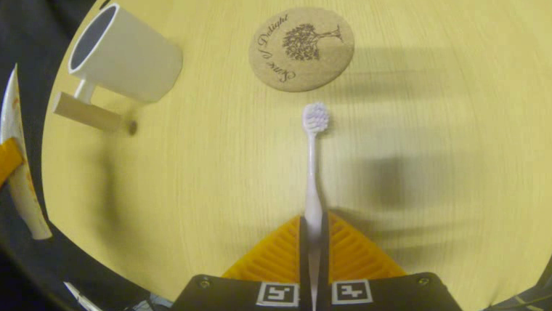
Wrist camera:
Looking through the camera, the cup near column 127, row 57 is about 16.2 cm away.
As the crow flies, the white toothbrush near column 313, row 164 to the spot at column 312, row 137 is 2.2 cm.
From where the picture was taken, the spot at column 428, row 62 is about 15.8 cm away.
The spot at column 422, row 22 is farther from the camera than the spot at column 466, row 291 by 3.6 cm.
